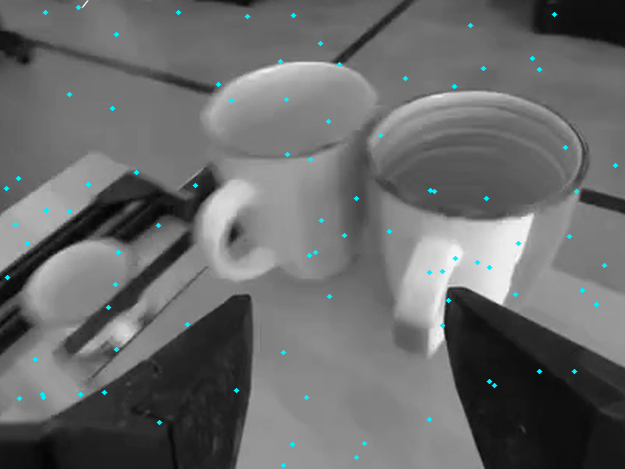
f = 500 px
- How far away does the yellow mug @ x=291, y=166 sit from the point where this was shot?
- 23.4cm
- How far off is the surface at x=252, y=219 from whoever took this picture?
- 26.6cm
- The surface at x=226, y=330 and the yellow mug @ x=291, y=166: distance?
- 15.5cm
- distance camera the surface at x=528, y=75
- 229.2cm
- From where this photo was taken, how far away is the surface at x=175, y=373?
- 7.0cm
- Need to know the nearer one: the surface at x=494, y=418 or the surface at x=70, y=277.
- the surface at x=494, y=418
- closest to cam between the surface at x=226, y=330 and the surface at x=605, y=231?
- the surface at x=226, y=330
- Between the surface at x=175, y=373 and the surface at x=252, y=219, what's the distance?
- 19.9cm
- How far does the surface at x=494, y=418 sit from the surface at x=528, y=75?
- 251.6cm
